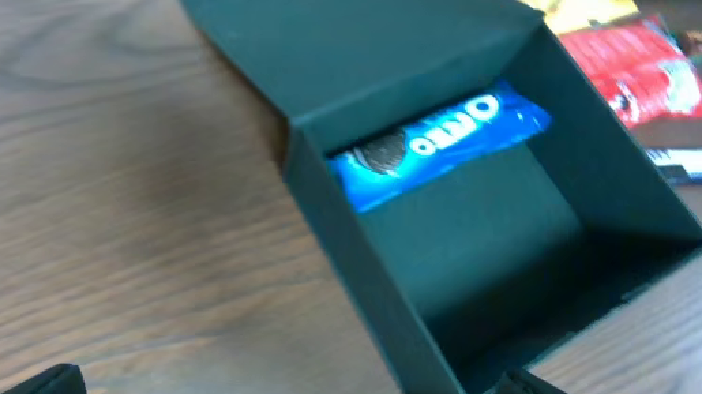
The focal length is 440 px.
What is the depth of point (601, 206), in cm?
32.3
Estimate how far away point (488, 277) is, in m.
0.328
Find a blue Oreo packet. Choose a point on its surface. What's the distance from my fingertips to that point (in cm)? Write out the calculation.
Where the fingertips would meet: pixel (281, 389), depth ~ 9.5 cm
Blue Oreo packet: pixel (386, 165), depth ~ 29.9 cm
Forward = object depth - fingertip depth = 29.9 - 9.5 = 20.4 cm
Right of the fingertips ~ 6.9 cm
Down from the fingertips ~ -7.9 cm
Distance = sqrt(forward**2 + right**2 + down**2) = sqrt(20.4**2 + 6.9**2 + (-7.9)**2) = 22.9 cm
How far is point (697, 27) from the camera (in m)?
0.419
